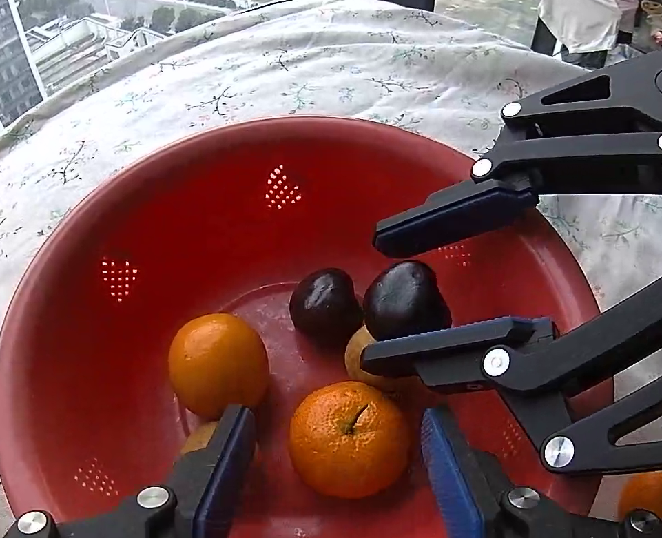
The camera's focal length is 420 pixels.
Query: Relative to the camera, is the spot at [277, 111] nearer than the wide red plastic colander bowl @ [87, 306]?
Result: No
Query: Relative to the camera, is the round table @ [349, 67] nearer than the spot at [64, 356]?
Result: No
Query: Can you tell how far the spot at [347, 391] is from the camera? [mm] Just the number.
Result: 135
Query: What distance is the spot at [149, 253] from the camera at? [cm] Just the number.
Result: 16.5
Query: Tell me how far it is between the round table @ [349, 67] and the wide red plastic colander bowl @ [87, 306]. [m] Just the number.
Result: 0.297
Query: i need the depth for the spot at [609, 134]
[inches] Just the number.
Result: 4.0
